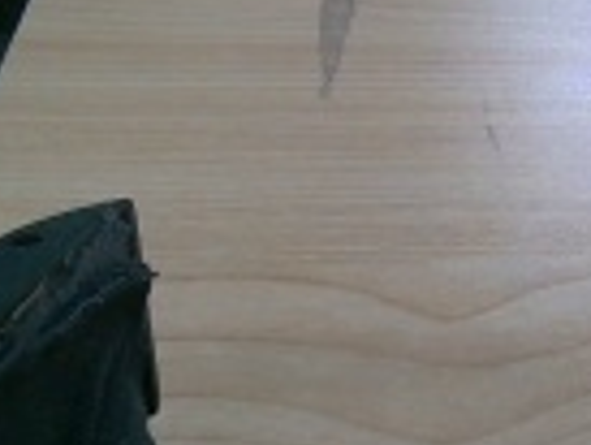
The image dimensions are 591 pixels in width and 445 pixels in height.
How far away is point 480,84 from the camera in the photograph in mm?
211

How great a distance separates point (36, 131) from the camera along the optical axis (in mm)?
209

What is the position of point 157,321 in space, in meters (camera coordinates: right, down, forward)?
(-0.022, 0.017, 0.167)

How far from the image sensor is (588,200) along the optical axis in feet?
0.590

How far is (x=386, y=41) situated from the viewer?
228mm

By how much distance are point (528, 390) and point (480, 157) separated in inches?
2.38

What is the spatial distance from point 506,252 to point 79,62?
111 millimetres

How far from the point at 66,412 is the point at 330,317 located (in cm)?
8.6

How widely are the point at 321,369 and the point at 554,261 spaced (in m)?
0.048

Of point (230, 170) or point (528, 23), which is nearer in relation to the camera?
point (230, 170)

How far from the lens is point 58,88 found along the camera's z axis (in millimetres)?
220

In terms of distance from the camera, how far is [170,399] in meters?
0.155

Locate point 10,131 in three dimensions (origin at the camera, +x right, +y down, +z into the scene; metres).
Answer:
(-0.057, -0.019, 0.210)

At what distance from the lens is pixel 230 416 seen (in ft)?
0.495

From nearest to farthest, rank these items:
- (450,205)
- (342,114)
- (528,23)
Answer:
(450,205) < (342,114) < (528,23)

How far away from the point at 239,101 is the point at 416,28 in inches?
1.96

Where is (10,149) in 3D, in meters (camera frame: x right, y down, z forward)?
(-0.056, -0.015, 0.206)

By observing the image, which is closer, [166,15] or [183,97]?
[183,97]

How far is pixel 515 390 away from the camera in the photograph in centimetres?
14.8

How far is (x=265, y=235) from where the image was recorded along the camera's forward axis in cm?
18.0

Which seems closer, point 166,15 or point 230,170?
point 230,170

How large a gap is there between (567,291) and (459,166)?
40 millimetres

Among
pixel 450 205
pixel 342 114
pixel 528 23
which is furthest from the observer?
pixel 528 23
